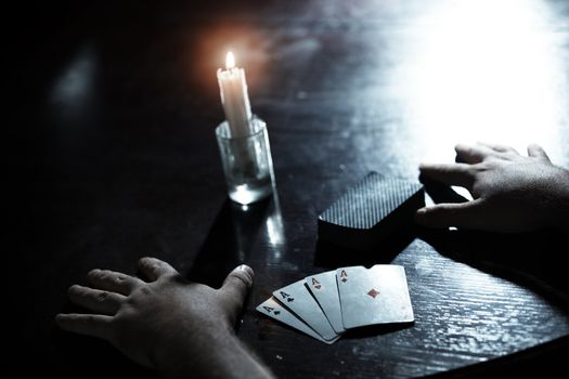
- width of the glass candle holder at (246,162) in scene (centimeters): 5
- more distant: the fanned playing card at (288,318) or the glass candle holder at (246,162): glass candle holder
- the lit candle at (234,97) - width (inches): 1
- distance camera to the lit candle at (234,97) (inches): 40
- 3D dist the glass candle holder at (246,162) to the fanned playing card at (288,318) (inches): 8
